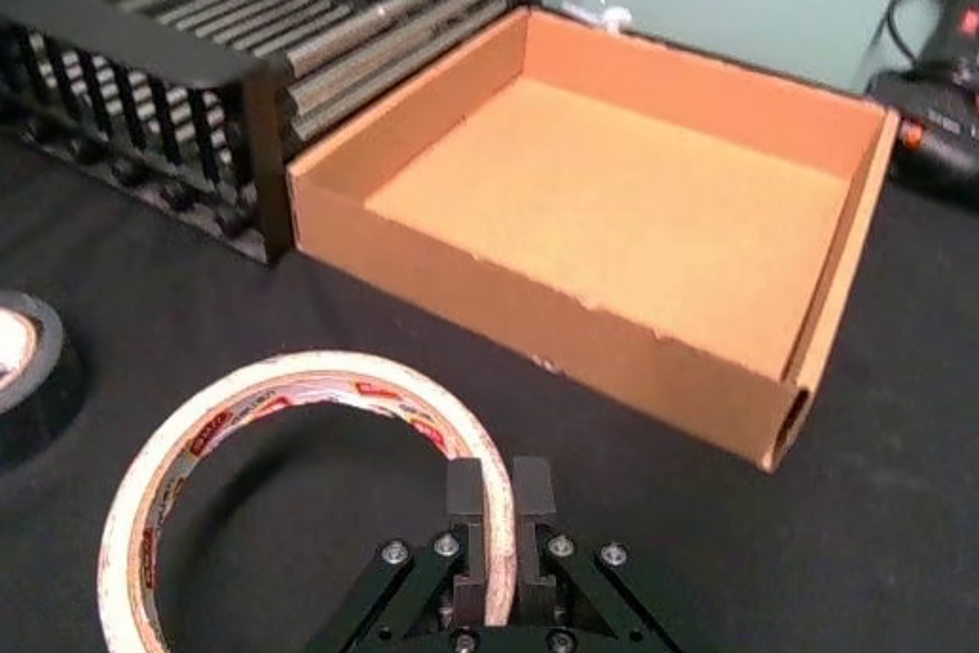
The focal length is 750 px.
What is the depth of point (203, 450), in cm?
18.6
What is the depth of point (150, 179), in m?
0.339
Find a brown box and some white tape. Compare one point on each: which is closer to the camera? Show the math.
Brown box: at (642, 211), depth ≈ 33.9 cm
White tape: at (355, 380), depth ≈ 19.4 cm
Compare the depths: 19.4 < 33.9
Closer: white tape
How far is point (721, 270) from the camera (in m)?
0.309
